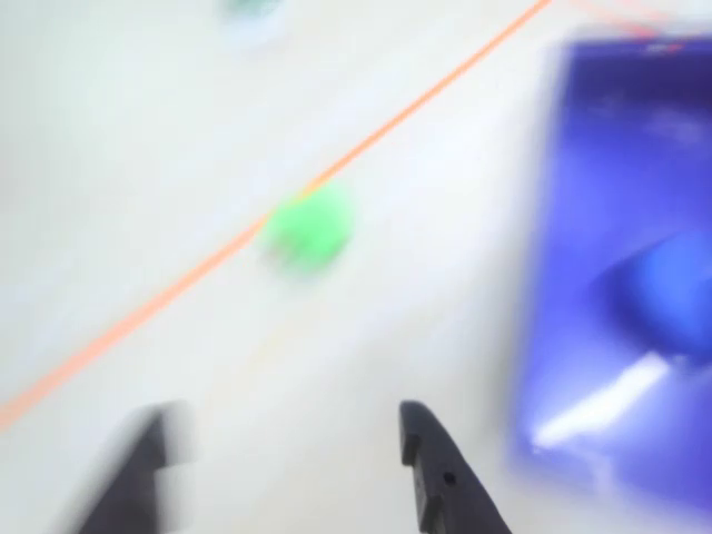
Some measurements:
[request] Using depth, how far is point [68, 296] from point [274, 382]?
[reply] Roughly 22.6 cm.
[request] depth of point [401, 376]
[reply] Roughly 24.5 cm.
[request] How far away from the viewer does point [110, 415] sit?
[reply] Roughly 30.8 cm.
